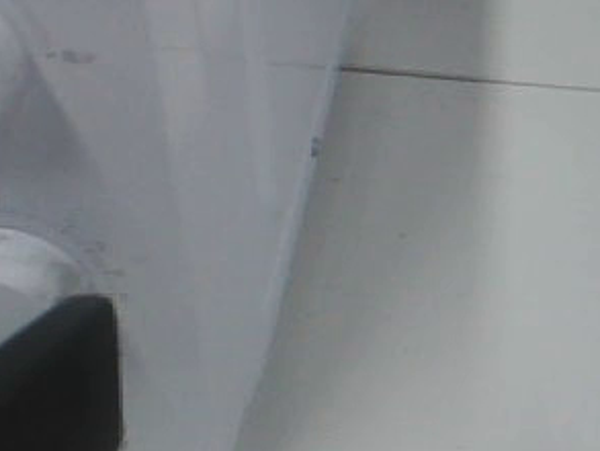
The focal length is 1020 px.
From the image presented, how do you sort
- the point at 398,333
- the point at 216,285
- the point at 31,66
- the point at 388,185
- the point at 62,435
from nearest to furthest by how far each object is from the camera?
the point at 62,435
the point at 31,66
the point at 216,285
the point at 398,333
the point at 388,185

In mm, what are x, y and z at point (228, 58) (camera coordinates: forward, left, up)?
(288, 20, 47)

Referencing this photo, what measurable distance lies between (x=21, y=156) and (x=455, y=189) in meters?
0.25

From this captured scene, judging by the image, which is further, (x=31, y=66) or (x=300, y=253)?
(x=300, y=253)

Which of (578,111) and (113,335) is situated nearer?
(113,335)

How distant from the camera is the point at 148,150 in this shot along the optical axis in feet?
0.82

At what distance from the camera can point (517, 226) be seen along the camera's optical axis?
17.43 inches

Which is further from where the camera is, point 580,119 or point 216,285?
point 580,119

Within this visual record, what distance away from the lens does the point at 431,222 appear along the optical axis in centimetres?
44.6

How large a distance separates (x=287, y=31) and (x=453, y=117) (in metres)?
0.15

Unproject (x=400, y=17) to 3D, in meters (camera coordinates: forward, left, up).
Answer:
(0.565, -0.055, 0.116)

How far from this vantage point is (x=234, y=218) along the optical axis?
12.49 inches

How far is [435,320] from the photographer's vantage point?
16.01 inches

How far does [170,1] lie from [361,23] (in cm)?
33.9

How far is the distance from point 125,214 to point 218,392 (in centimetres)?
7.9

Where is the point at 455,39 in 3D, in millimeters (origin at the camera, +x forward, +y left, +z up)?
(547, -84, 101)

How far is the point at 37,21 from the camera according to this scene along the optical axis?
8.94 inches

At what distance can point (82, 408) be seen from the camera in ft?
0.37

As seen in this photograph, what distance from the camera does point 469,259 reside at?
1.408 ft

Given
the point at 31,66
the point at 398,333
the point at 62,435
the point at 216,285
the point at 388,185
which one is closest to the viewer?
the point at 62,435

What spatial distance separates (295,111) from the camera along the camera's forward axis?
403mm

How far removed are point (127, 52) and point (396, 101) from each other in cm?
29.4
